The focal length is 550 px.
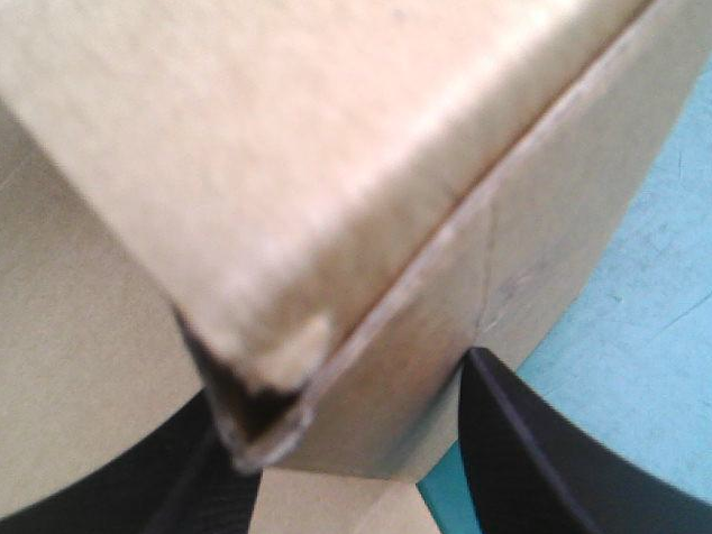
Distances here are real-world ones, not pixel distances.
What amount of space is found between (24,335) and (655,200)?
31.1 cm

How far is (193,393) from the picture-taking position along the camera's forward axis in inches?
10.43

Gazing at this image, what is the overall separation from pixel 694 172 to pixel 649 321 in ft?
0.225

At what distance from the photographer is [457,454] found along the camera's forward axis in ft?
0.750

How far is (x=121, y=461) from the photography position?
0.078m

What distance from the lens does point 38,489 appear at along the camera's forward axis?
26.6 centimetres

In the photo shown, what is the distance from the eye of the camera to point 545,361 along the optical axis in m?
0.232

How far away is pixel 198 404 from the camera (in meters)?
0.094

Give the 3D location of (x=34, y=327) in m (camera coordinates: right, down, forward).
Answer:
(-0.166, 0.031, 0.290)

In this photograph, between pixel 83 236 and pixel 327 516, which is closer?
pixel 327 516

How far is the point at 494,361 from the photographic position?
0.363 ft

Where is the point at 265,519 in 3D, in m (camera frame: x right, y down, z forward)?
(-0.038, 0.105, 0.237)

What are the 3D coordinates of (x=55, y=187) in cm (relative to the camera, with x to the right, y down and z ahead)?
(-16.8, -4.4, 31.1)

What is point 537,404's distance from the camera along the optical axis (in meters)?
0.094

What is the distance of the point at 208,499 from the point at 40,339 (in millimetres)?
251

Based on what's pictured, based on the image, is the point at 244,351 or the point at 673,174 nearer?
the point at 244,351

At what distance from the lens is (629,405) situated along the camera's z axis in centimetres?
22.2

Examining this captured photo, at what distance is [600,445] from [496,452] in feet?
0.059

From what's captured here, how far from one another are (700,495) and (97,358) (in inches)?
10.49

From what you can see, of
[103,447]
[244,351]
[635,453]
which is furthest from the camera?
[103,447]

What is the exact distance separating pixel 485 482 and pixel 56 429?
242 millimetres

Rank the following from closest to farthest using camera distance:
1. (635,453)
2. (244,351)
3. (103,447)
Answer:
(244,351) → (635,453) → (103,447)
